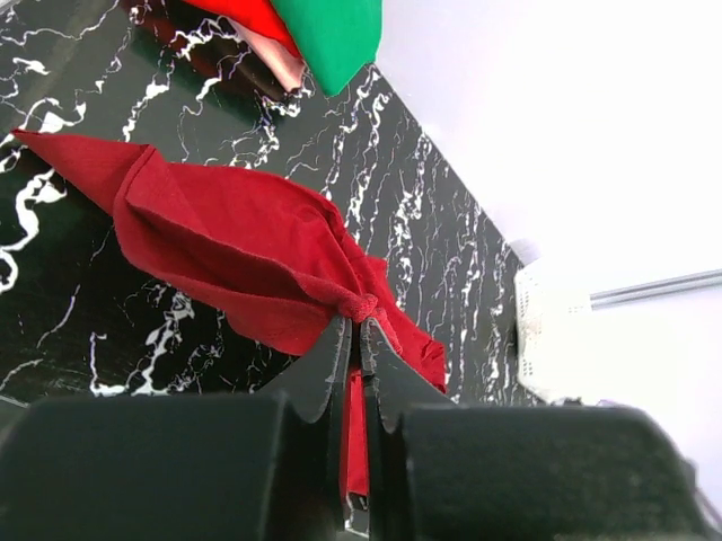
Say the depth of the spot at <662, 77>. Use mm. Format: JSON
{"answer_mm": 689}

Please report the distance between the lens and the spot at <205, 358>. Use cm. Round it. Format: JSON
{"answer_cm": 41}

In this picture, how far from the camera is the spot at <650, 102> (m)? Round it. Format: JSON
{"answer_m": 0.72}

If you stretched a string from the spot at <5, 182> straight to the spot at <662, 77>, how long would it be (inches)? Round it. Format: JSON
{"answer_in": 34}

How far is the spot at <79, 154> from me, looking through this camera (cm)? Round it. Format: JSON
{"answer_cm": 34}

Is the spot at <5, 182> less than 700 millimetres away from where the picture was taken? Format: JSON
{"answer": true}

